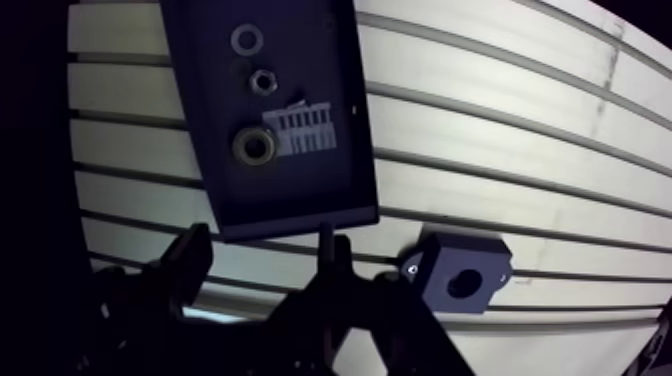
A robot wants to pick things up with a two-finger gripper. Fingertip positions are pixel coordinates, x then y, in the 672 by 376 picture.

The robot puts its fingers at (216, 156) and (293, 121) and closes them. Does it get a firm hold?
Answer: No

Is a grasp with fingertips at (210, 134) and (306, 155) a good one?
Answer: No

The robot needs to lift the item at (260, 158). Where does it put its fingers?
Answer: [[225, 128], [290, 160]]

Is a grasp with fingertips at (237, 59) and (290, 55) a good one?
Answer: No

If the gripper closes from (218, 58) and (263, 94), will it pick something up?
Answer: No

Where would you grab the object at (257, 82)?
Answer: [[243, 62], [288, 101]]

